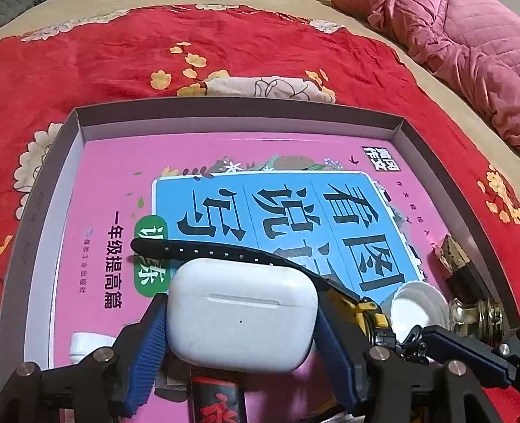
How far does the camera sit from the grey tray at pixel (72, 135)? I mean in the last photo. 0.168 m
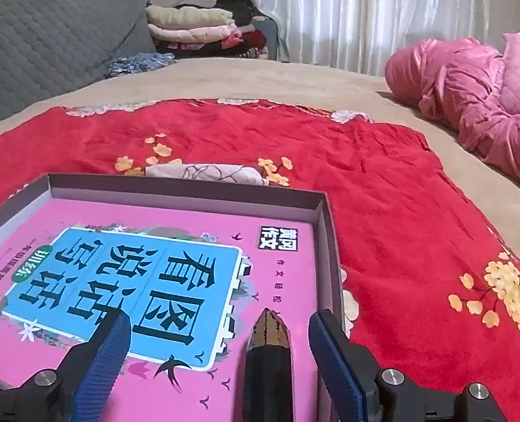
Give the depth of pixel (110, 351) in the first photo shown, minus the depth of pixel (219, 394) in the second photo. -0.068 m
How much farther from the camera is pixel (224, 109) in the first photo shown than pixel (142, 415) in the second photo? 0.086 m
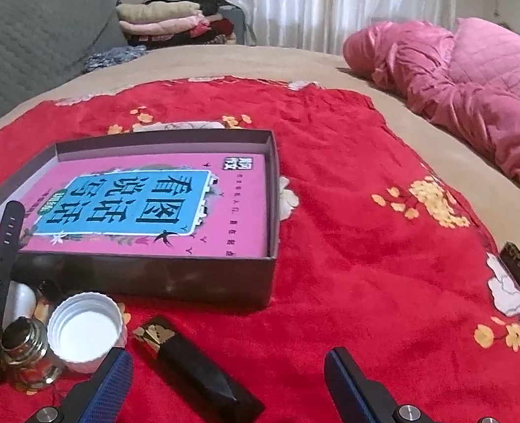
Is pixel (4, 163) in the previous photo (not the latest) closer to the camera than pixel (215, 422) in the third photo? Nope
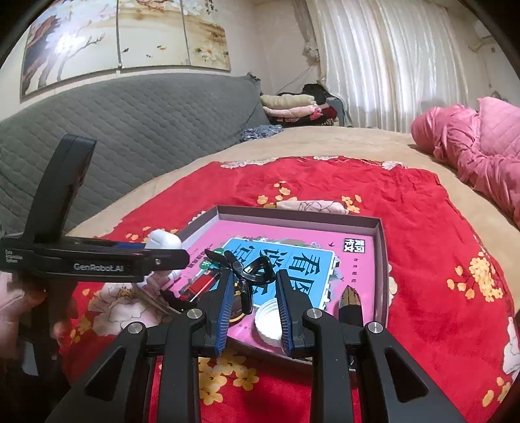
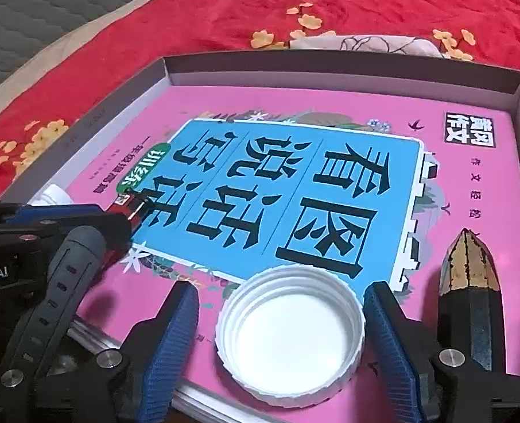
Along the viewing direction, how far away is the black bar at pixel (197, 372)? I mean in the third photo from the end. 0.133 m
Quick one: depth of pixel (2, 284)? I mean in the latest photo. 0.087 m
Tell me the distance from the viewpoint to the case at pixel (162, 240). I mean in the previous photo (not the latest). 0.180 m
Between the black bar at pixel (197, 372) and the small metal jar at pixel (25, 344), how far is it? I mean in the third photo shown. 0.103 m
